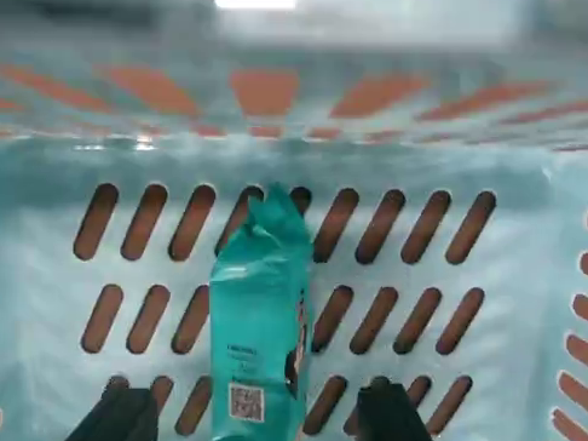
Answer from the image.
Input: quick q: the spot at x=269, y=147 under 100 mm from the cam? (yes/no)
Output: No.
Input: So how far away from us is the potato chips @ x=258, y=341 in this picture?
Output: 178 mm.
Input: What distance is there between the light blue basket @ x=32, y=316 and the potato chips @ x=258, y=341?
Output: 118 mm.
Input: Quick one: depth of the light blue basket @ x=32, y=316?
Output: 218 mm.
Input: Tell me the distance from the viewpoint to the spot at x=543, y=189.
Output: 220 mm.
